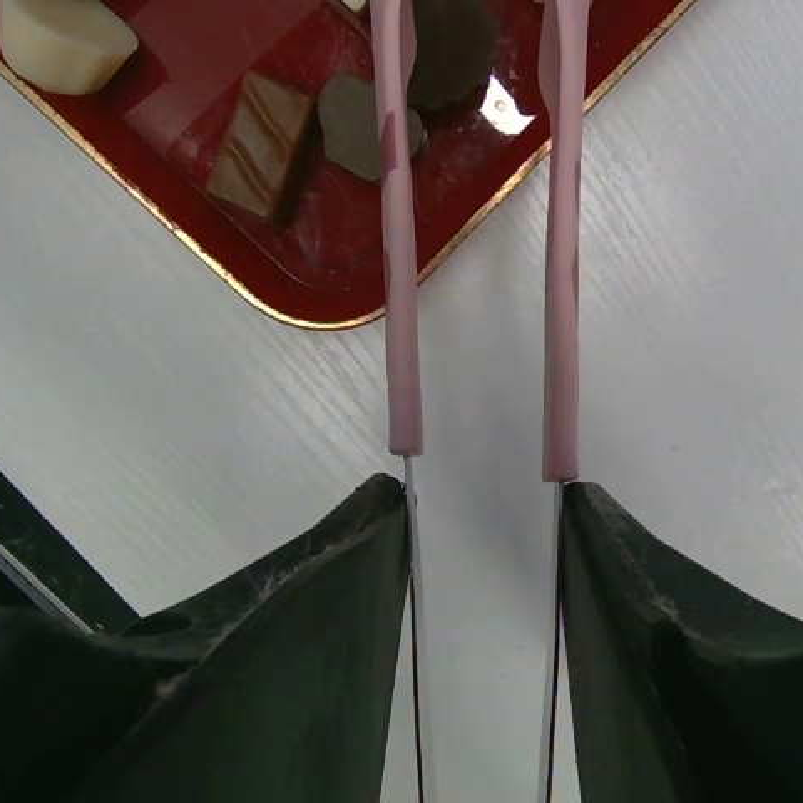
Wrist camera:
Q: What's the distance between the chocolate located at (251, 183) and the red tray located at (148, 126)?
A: 3.7 centimeters
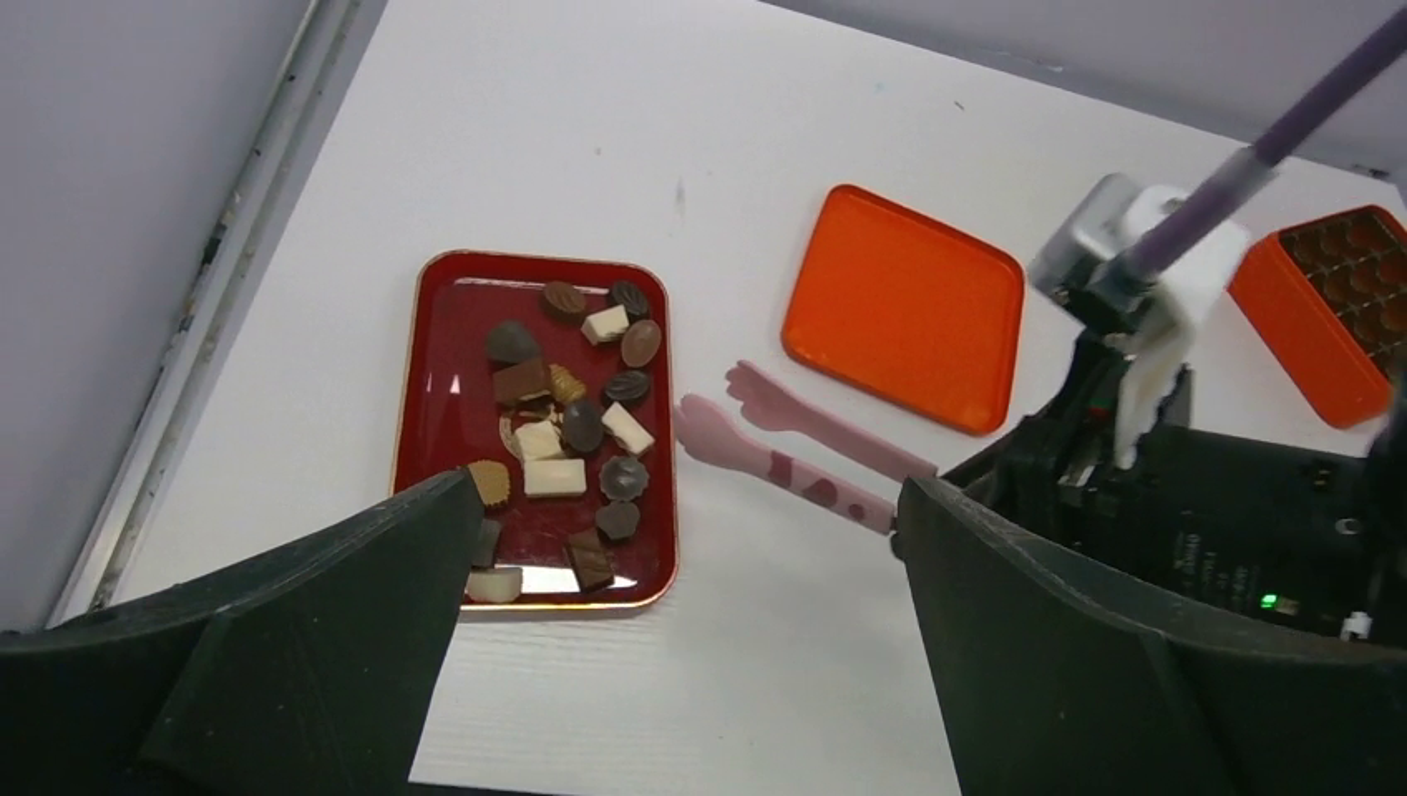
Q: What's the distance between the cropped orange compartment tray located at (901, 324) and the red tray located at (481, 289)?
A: 31.8 centimeters
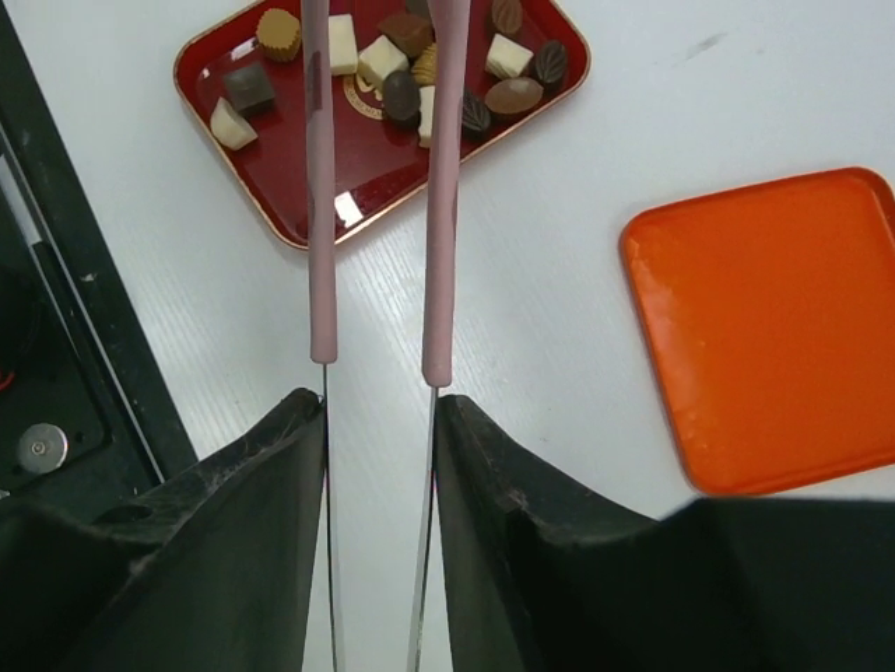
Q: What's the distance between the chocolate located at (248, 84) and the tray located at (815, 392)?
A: 40.6 centimeters
